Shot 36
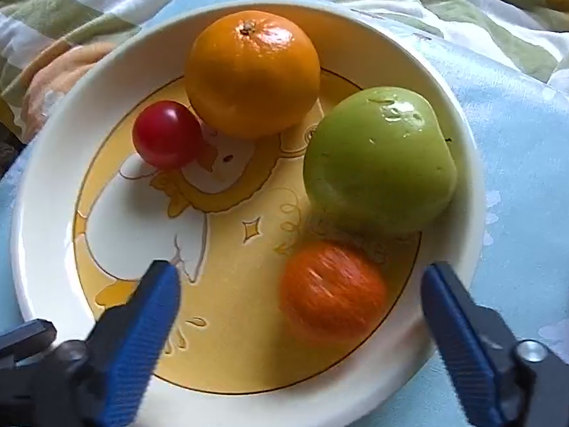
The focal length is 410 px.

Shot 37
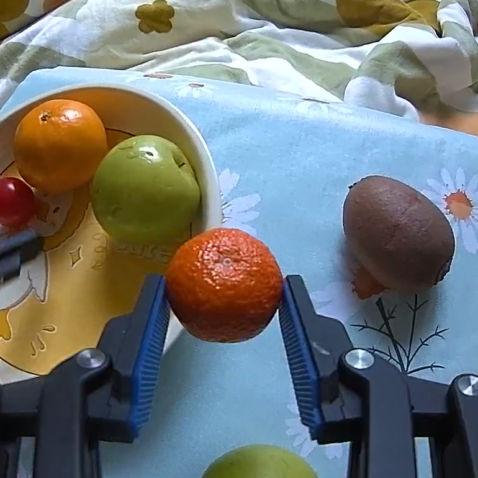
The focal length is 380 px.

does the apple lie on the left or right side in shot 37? left
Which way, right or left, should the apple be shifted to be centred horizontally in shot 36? left
